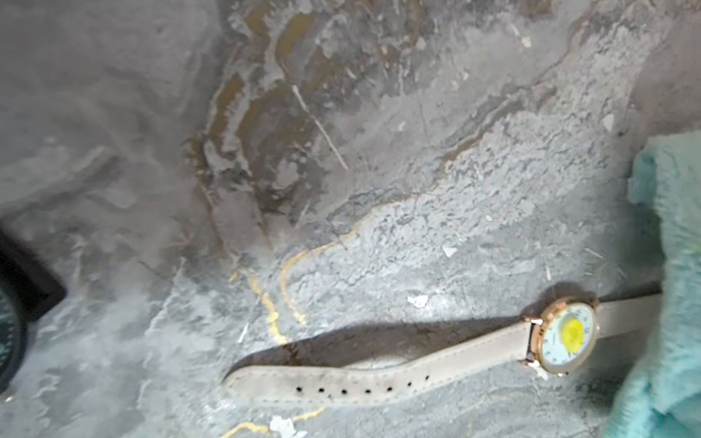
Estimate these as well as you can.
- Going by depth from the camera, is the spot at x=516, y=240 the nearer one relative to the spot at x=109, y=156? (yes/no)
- No.
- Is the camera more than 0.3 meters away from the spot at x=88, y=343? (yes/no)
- No.
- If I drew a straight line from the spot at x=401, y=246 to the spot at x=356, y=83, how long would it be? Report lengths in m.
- Roughly 0.049 meters.
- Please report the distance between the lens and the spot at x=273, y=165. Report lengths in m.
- Roughly 0.129 meters.
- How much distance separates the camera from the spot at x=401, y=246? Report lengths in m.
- Roughly 0.143 meters.
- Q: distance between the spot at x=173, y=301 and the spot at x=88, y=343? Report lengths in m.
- Roughly 0.022 meters.
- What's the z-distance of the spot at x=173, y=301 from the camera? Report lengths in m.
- Roughly 0.133 meters.
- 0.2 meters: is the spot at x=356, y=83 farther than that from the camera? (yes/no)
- No.
